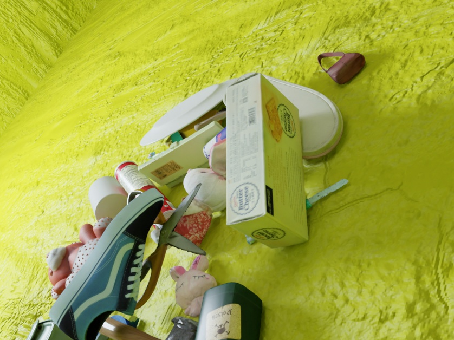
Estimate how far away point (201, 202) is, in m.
0.738
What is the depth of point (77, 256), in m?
0.892
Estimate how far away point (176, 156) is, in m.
0.874
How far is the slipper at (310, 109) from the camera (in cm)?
78.9
